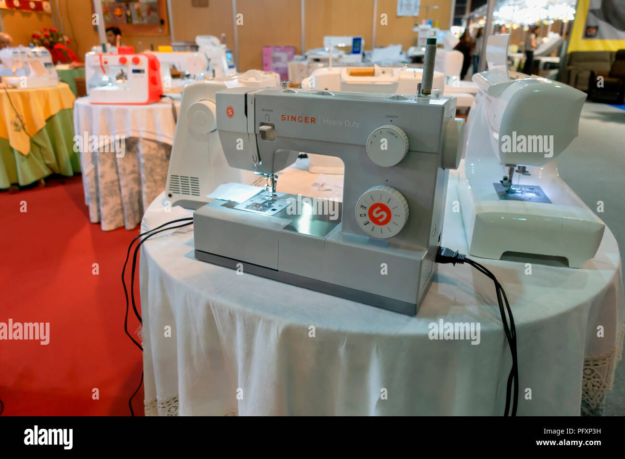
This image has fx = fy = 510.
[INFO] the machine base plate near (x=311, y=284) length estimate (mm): 321
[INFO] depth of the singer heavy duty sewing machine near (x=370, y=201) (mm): 676
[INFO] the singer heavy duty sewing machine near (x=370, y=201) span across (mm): 341
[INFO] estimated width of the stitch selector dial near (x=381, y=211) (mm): 69
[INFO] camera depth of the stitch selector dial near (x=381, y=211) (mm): 671
